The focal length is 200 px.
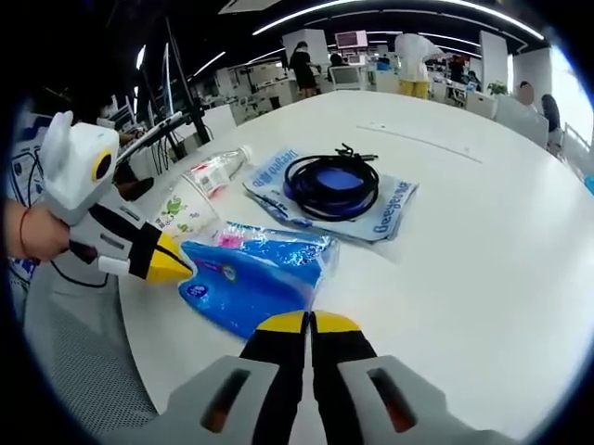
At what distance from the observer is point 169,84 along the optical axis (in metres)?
0.337

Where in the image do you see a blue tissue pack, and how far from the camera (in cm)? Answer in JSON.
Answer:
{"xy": [255, 273], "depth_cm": 14.9}

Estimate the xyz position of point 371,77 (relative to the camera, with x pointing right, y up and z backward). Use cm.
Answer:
(155.9, 349.6, -343.0)

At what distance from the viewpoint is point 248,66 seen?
386.5 centimetres

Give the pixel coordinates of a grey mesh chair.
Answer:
[83, 371]

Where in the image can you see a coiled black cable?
(331, 178)

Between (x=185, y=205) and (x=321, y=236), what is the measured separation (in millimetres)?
163

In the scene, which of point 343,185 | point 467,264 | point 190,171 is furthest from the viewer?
point 190,171

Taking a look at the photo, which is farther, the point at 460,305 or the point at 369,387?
the point at 460,305

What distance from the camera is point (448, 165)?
250 mm

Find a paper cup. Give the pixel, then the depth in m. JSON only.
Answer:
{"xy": [181, 209], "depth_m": 0.199}

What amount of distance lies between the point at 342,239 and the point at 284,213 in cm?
7.4

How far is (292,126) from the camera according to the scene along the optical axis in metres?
0.483

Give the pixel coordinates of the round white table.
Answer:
[483,213]

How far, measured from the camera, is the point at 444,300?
0.124m

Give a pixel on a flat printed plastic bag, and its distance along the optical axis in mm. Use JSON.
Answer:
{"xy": [390, 209], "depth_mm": 184}

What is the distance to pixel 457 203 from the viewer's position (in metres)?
0.192

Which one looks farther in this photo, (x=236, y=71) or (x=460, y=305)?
(x=236, y=71)

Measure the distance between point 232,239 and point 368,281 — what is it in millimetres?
141

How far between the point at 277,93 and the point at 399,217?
4575 mm

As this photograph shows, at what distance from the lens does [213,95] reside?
13.351ft

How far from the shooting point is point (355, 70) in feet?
6.752

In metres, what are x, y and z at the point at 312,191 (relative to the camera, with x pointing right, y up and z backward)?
(0.008, 0.038, -0.216)
